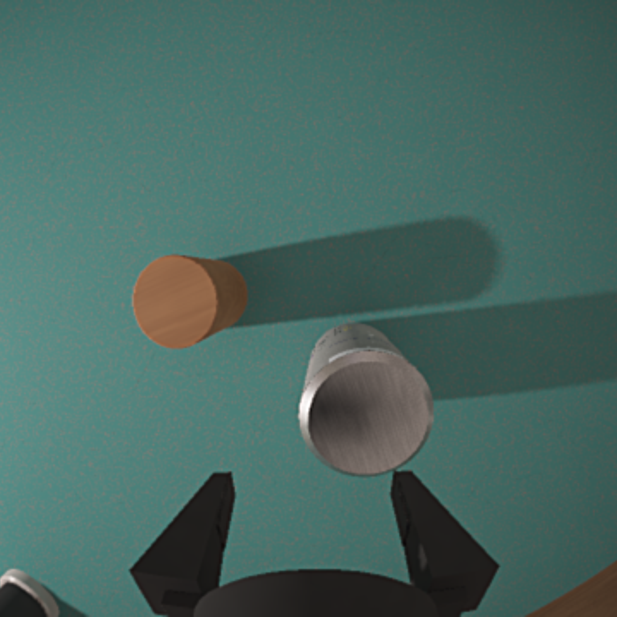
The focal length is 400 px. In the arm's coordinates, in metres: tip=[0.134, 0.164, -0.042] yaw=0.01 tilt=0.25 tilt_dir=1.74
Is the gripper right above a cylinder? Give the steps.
Cylinder: pixel (187, 299)
Where the gripper would land: (315, 445)
Offset right in the picture ≈ -0.072 m
Offset up in the picture ≈ 0.069 m
Picture right, in the arm's axes = (cos(yaw), sin(yaw)) = (cos(0.01), sin(0.01)) = (1.000, 0.010)
Picture up, in the arm's axes = (-sin(yaw), cos(yaw)) = (-0.010, 1.000)
Move = offset right · picture right + offset up · picture up = -0.072 · (1.000, 0.010) + 0.069 · (-0.010, 1.000) = (-0.073, 0.068) m
Target = tip + move = (0.134, 0.164) + (-0.073, 0.068) = (0.061, 0.232) m
Distance to move = √((-0.073)² + 0.068²) = 0.100 m
Lined up (within 0.02 m)? 0.100 ≥ 0.02, so no
